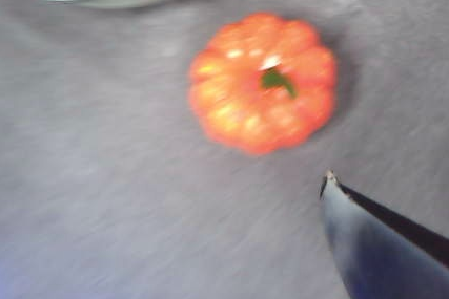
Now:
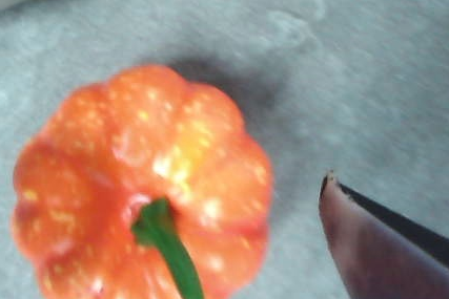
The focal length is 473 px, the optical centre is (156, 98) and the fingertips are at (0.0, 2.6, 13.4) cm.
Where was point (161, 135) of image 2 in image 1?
[271, 39]
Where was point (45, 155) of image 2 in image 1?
[210, 52]
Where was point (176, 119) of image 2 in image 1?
[279, 31]
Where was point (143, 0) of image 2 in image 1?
out of view
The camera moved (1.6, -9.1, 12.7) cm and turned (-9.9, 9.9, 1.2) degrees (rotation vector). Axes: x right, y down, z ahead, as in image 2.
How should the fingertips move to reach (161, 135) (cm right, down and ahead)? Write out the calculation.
In image 1: (271, 39)
Lens distortion: small
Corrected for the turn = (271, 39) rotated by (9.9, -9.9, -1.2) degrees = (187, -46)
Parallax in y = -46 - 135 = -181 px
Pixels from centre = -46 - 98 = -144 px
Depth = (focal length * move down - pixels from centre * move ahead) / parallax = (473 * (-9.1) - (-144) * 12.7) / (-181) = (-4304.3 - (-1828.8)) / (-181) = -2475.5 / (-181) = 13.7 cm
Right of the camera = (x - centre x) * depth / focal length = (161 - 156) * 13.7 / 473 = 0.1 cm
Down from the camera = (y - centre y) * depth / focal length = (135 - 98) * 13.7 / 473 = 1.1 cm
From the fingertips = (right, down, depth) - fingertips = (0.1, 1.1, 13.7) - (0.0, 2.6, 13.4) = (0.1, -1.5, 0.3) cm
Would the fingertips close on that exact spot? maybe
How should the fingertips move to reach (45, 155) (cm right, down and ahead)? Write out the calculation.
In image 1: (210, 52)
Lens distortion: small
Corrected for the turn = (210, 52) rotated by (9.9, -9.9, -1.2) degrees = (126, -33)
Parallax in y = -33 - 155 = -188 px
Pixels from centre = -33 - 98 = -131 px
Depth = (focal length * move down - pixels from centre * move ahead) / parallax = (473 * (-9.1) - (-131) * 12.7) / (-188) = (-4304.3 - (-1663.7)) / (-188) = -2640.6 / (-188) = 14.0 cm
Right of the camera = (x - centre x) * depth / focal length = (45 - 156) * 14.0 / 473 = -3.3 cm
Down from the camera = (y - centre y) * depth / focal length = (155 - 98) * 14.0 / 473 = 1.7 cm
From the fingertips = (right, down, depth) - fingertips = (-3.3, 1.7, 14.0) - (0.0, 2.6, 13.4) = (-3.3, -0.9, 0.6) cm
Would the fingertips close on that exact spot? maybe
